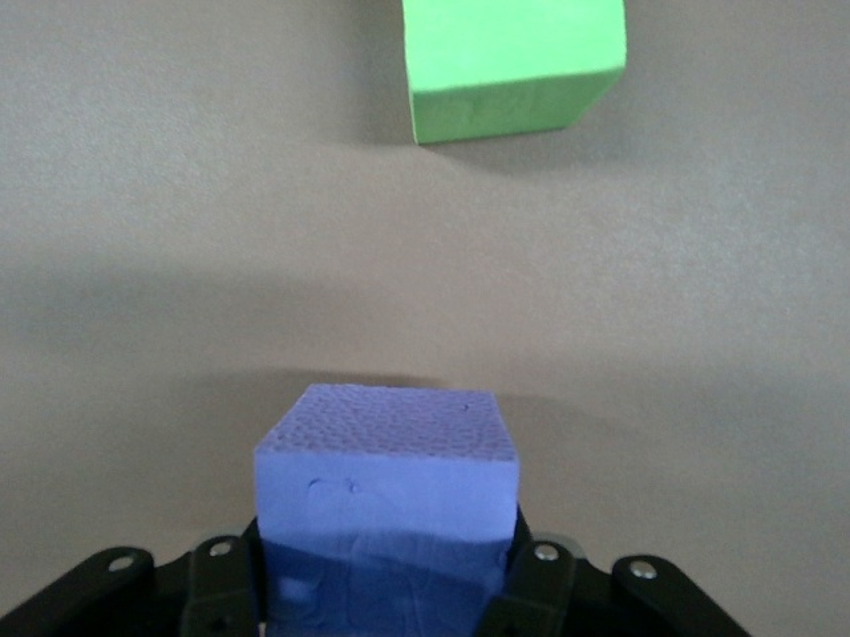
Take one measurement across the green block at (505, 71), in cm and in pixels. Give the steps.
Physical size: about 5.7 cm
Endpoints: (408, 71), (622, 71)
Size in the image = 622 - 408 = 214 px
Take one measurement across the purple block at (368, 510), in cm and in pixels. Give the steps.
Physical size: about 5.6 cm
Endpoints: (258, 510), (515, 510)
Size in the image = 515 - 258 = 257 px
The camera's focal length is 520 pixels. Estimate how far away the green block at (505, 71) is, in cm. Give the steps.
Distance = focal length * physical size / size in the image = 520 * 5.7 / 214 = 13.9 cm
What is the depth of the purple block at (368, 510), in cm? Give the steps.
Distance = focal length * physical size / size in the image = 520 * 5.6 / 257 = 11.3 cm
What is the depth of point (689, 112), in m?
0.191
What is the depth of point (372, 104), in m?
0.191
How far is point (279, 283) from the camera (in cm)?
19.8
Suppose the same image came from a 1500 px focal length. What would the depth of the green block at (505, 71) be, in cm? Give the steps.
Distance = focal length * physical size / size in the image = 1500 * 5.7 / 214 = 40.0 cm
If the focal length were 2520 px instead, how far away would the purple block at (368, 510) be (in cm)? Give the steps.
Distance = focal length * physical size / size in the image = 2520 * 5.6 / 257 = 54.9 cm
